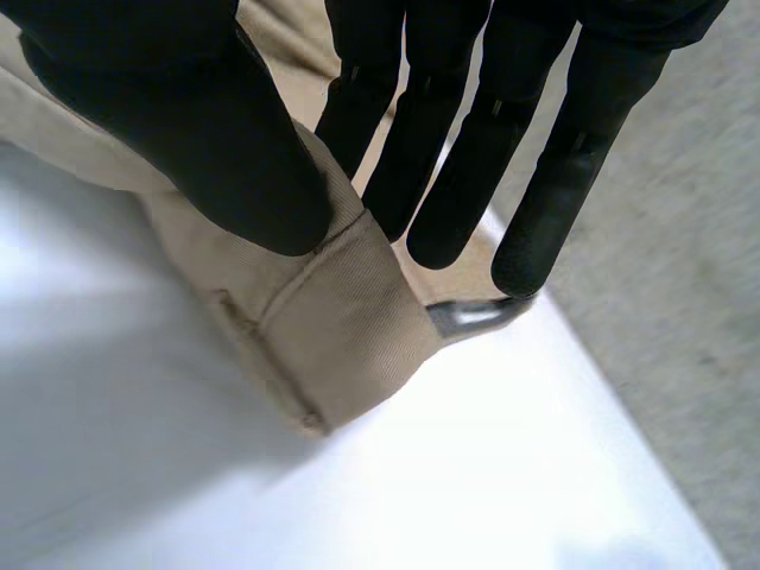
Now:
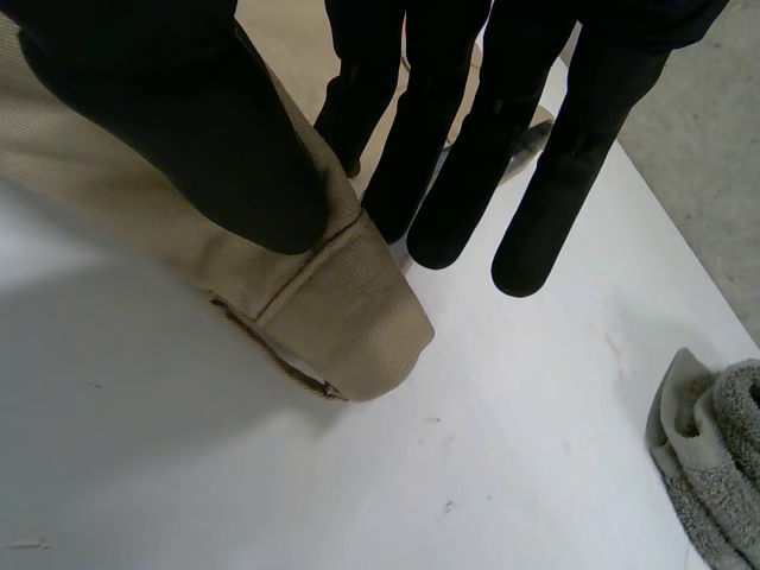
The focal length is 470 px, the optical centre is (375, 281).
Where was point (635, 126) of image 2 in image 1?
[567, 283]
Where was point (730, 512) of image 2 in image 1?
out of view
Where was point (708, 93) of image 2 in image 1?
[636, 258]
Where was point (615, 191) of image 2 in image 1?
[549, 362]
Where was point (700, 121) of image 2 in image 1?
[631, 286]
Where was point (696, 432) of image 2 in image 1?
out of view
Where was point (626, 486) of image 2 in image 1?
out of view
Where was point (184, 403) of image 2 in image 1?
out of view
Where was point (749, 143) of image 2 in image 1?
[681, 313]
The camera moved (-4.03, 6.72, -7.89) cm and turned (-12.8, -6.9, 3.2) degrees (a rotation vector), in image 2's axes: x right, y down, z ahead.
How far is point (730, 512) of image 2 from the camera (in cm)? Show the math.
In image 1: out of view, so can't triangulate
Estimated depth ≈ 26.6 cm
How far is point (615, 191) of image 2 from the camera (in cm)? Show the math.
In image 1: (549, 362)
Lens distortion: small
Without the rotation = (549, 362) rotated by (12.8, 6.9, -3.2) degrees = (616, 246)
Disparity in y = 246 - 191 = 55 px
Pixels from centre = 246 - 281 = -35 px
Depth = (focal length · move down - pixels from centre · move ahead) / disparity = (470 · 6.72 - (-35) · (-7.89)) / 55 = (3158.4 - 276.15) / 55 = 2882.25 / 55 = 52.4 cm
